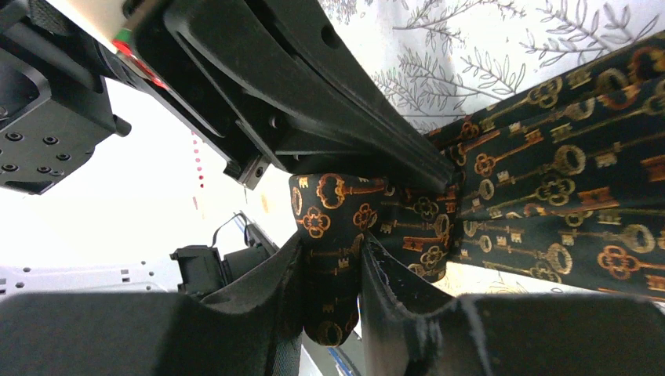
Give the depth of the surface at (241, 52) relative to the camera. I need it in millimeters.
107 mm.
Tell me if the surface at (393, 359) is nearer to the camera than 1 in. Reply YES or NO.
NO.
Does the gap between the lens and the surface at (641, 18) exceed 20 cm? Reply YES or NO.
NO.
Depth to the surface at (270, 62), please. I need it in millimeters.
114 mm.
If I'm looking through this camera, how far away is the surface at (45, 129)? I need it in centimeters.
16.7 cm.
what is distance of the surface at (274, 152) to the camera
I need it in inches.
6.3 in.
